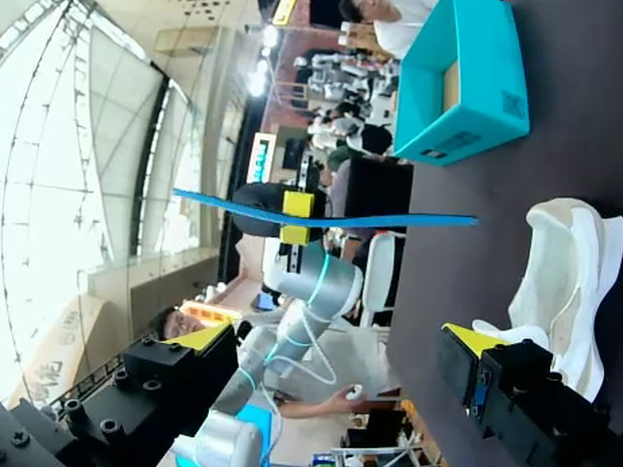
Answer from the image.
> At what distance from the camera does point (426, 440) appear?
166cm.
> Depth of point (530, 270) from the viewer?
24cm.
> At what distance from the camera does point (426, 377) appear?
60cm.
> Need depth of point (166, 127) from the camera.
567cm.
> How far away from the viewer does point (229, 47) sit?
554cm.
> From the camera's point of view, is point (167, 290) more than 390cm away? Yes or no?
Yes.
